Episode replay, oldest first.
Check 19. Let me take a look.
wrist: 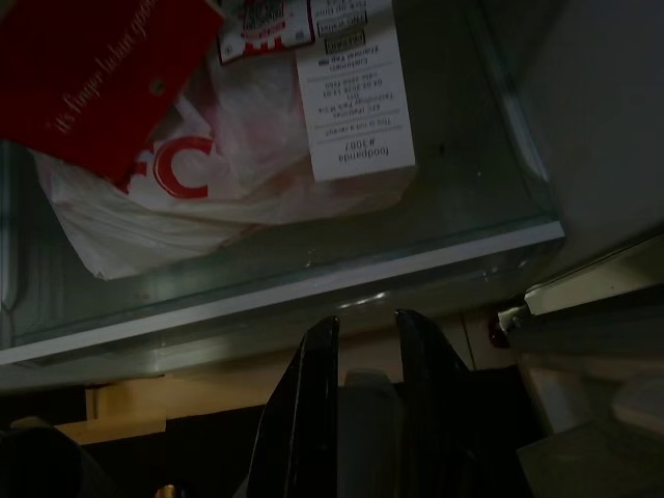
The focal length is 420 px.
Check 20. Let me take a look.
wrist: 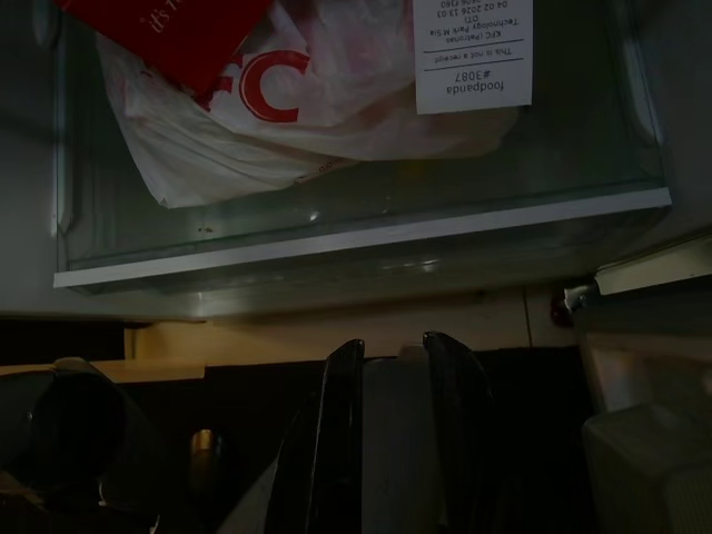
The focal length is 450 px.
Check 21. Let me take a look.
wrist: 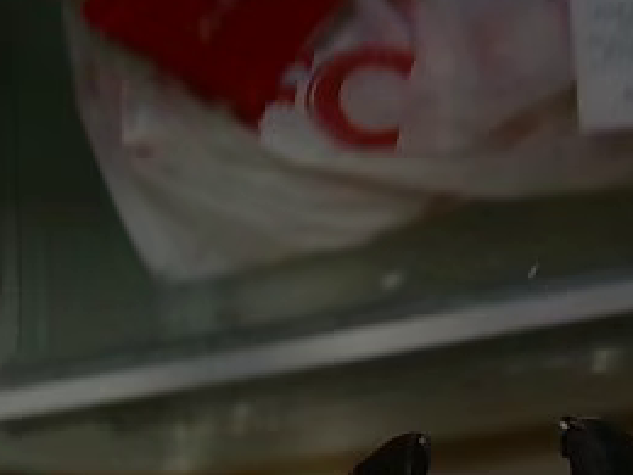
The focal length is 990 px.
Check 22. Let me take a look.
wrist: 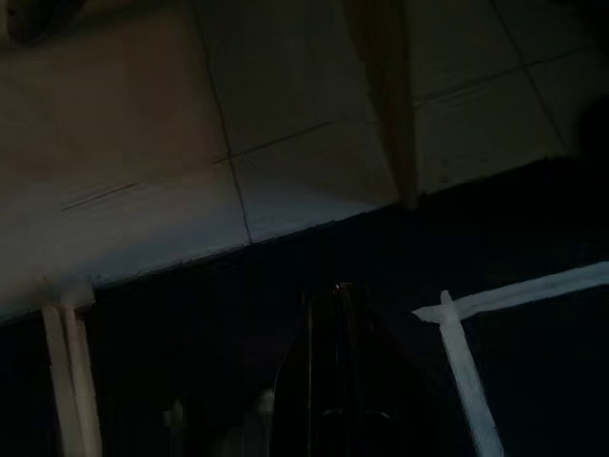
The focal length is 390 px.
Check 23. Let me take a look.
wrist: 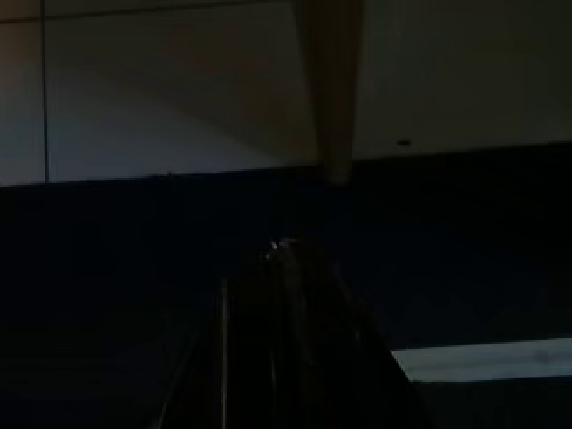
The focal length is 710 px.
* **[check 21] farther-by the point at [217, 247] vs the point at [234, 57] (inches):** 2
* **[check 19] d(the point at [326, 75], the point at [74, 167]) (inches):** 4
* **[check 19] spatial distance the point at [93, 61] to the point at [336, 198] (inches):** 4
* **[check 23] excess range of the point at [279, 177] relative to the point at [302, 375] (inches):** 17
